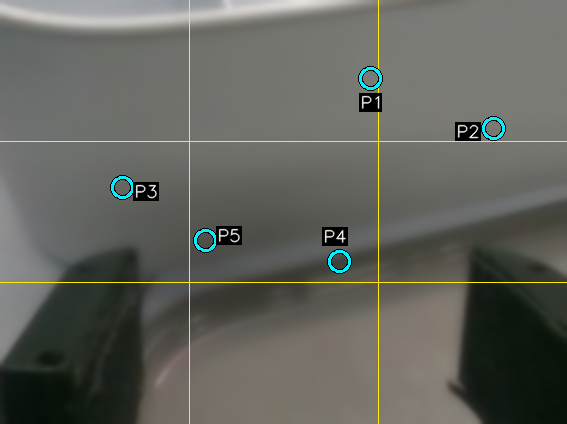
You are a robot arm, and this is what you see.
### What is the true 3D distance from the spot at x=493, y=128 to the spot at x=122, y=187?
9.2 centimeters

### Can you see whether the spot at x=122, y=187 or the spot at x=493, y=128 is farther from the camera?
The spot at x=493, y=128

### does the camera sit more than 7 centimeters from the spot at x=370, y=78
Yes

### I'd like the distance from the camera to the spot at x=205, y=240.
16.5 centimeters

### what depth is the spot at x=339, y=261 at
17.8 centimeters

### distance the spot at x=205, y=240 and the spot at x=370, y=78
5.5 centimeters

